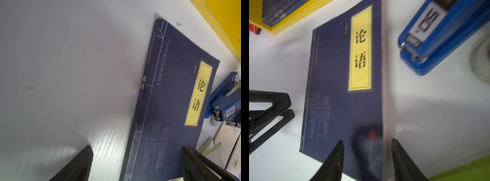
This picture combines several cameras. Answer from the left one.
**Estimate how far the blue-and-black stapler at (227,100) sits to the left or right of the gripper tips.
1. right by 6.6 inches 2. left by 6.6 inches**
1. right by 6.6 inches

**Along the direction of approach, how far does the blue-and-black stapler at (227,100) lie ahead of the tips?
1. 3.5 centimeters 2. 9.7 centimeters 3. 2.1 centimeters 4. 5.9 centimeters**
2. 9.7 centimeters

